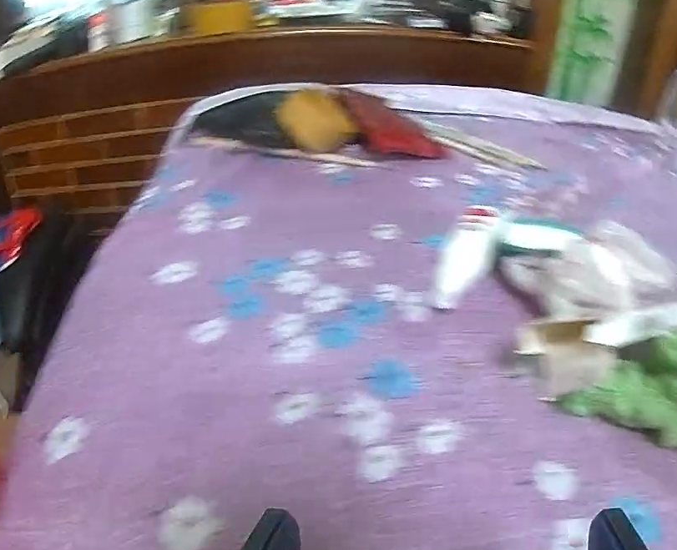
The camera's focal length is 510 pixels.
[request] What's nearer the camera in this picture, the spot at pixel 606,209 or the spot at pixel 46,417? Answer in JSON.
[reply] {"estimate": "spot at pixel 46,417"}
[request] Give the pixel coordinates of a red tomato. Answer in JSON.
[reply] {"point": null}
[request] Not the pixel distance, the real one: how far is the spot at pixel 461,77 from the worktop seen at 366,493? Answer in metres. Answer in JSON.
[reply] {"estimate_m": 0.805}
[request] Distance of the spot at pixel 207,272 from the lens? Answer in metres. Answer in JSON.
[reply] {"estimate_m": 0.332}
